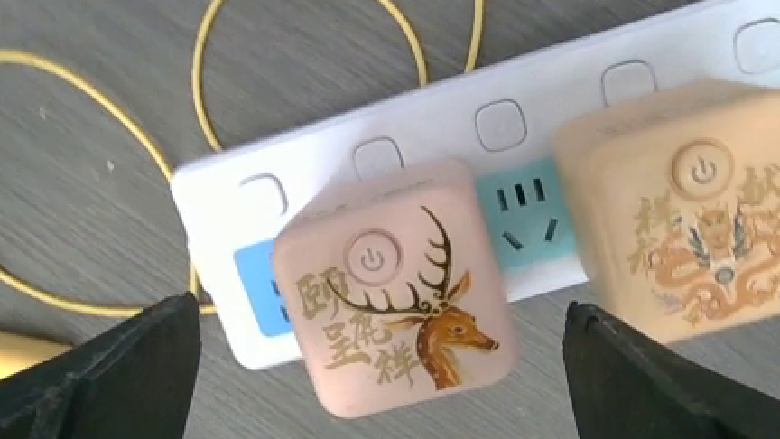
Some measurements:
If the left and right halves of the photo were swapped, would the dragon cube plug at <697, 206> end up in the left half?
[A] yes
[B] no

[A]

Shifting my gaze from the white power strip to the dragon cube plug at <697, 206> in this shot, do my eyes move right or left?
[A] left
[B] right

[B]

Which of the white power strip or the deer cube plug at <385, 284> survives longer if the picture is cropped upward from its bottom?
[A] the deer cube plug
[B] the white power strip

[B]

